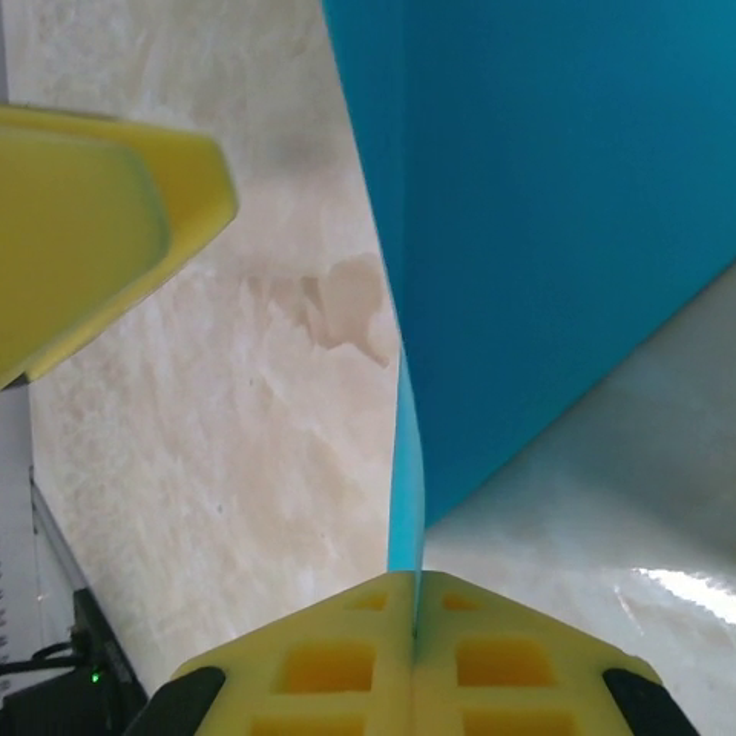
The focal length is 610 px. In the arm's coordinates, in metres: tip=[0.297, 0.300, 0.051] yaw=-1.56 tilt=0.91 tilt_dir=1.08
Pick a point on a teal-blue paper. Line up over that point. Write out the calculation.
Teal-blue paper: at (606, 126)
Going straight down, the gripper lands at: (566, 542)
Error right in the image ~ 0.017 m
Error up in the image ~ 0.074 m
Image right, in the arm's axes = (cos(yaw), sin(yaw)) = (cos(-1.56), sin(-1.56)) = (0.011, -1.000)
Image up, in the arm's axes = (-sin(yaw), cos(yaw)) = (1.000, 0.011)
Move = error right * image right + error up * image up = 0.017 * (0.011, -1.000) + 0.074 * (1.000, 0.011) = (0.074, -0.016) m
New position = tip + move = (0.297, 0.300) + (0.074, -0.016) = (0.371, 0.284) m
Distance to move = sqrt(0.074**2 + (-0.016)**2) = 0.076 m
Lined up already (within 0.02 m)? 0.076 >= 0.02, so no
